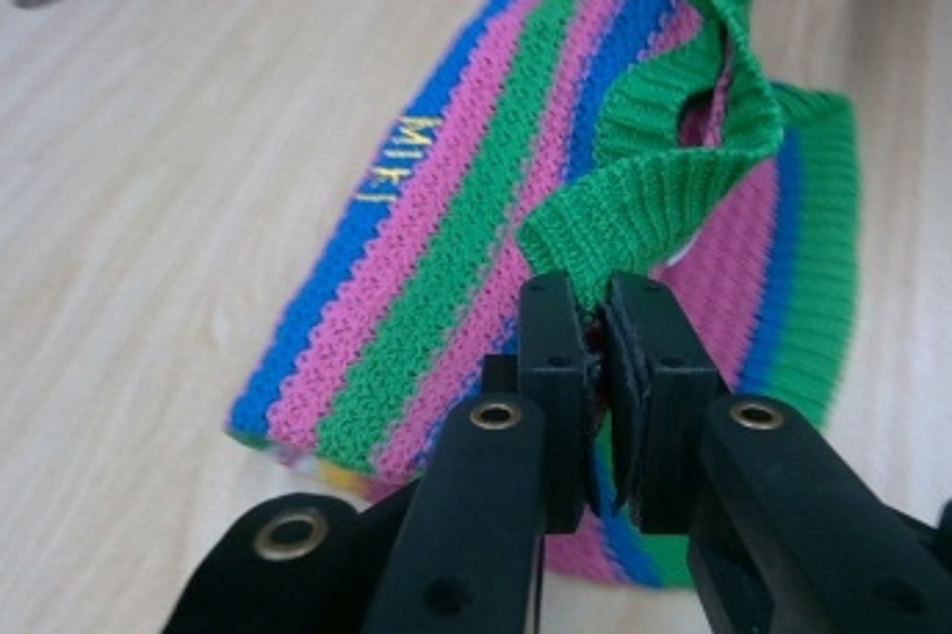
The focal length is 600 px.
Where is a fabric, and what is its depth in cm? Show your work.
Pixel: (599, 148)
Opposite edges: (325, 249), (853, 249)
Size in pixels = 853 - 325 = 528 px
Real size ≈ 14.4 cm
Depth = focal length × real size / size in pixels = 600 × 14.4 / 528 = 16.4 cm
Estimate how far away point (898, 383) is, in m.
0.150
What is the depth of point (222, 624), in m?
0.051
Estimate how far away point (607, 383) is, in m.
0.099
